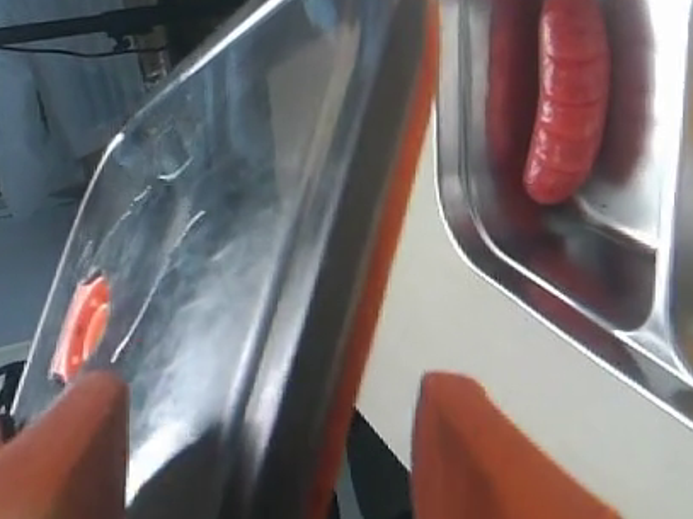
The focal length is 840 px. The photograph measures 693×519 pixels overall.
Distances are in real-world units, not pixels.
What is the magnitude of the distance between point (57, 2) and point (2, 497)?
6.586 ft

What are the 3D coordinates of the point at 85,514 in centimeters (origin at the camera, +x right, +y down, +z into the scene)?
(-2.9, 2.9, 9.5)

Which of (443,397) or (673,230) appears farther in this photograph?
(673,230)

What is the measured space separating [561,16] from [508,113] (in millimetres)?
53

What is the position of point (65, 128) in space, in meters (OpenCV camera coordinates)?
(-0.676, -0.315, 1.966)

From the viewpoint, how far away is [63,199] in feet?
6.878

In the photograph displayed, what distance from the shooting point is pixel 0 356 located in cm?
163.7

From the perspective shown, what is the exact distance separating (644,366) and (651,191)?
9.4 centimetres

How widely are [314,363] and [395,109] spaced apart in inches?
1.32

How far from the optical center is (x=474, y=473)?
94 millimetres

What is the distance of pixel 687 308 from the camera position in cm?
30.6

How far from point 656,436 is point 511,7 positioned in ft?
0.683

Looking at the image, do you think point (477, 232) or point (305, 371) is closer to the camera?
point (305, 371)

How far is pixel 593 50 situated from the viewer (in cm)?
36.3

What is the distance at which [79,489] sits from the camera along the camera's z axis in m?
0.091

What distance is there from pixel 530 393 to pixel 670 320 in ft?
0.693

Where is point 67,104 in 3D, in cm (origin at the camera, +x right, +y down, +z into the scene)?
(-66.3, -36.7, 193.6)

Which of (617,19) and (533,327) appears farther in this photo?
(533,327)

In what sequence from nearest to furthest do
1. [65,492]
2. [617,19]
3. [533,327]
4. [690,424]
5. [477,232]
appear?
[65,492], [690,424], [617,19], [477,232], [533,327]

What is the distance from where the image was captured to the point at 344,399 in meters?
0.099

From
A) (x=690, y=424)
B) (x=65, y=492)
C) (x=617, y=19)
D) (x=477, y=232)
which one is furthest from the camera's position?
(x=477, y=232)

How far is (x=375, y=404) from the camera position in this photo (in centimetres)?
76.9

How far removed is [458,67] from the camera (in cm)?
38.7
